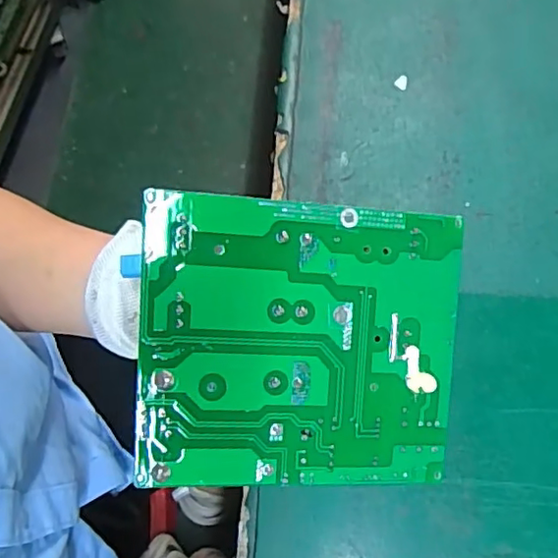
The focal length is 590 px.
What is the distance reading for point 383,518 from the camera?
409 millimetres

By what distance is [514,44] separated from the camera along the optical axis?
1.957 ft

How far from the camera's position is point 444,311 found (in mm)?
268

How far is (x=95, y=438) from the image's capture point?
0.490 meters

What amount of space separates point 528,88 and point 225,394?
468 mm

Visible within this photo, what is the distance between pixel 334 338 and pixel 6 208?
0.818 ft

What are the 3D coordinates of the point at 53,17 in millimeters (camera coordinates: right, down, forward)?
(-517, -590, 1460)

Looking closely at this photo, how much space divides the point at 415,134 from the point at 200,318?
0.374 m

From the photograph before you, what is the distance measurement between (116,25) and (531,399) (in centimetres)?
154.3

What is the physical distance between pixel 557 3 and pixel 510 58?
0.299 ft

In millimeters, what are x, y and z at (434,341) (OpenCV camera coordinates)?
(71, 30, 266)

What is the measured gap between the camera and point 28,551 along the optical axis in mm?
333

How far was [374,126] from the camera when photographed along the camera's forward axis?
0.553m

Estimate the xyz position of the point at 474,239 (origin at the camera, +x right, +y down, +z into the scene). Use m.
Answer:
(0.164, -0.030, 0.502)

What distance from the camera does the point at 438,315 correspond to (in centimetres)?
26.8

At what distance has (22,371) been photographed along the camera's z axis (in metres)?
0.335

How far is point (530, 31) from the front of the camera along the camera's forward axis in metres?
0.605

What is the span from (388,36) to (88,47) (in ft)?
4.005
